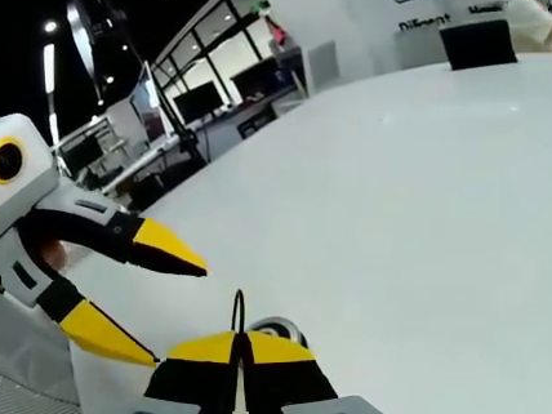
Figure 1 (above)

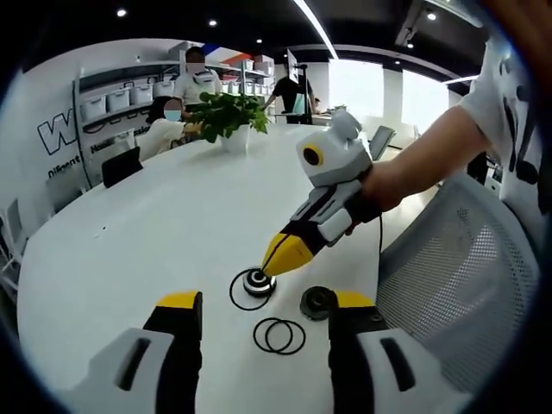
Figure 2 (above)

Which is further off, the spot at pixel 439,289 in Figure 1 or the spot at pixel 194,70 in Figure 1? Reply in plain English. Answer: I'd go with the spot at pixel 194,70 in Figure 1.
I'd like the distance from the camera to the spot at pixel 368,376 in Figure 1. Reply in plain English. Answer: I'd estimate 0.121 metres.
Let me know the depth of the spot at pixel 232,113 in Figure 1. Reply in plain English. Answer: Estimated at 2.081 metres.
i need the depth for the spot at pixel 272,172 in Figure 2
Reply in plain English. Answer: Its depth is about 0.563 metres.
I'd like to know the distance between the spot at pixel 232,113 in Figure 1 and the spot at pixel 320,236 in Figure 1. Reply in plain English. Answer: Roughly 2.026 metres in a straight line.
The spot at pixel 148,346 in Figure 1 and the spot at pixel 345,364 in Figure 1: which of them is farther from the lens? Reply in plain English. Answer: The spot at pixel 148,346 in Figure 1 is the more distant one.
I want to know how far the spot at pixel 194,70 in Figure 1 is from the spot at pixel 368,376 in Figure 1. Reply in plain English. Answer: The distance is about 4.299 metres.
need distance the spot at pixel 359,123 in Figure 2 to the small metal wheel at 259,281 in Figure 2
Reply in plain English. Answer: It comes to 0.221 metres.
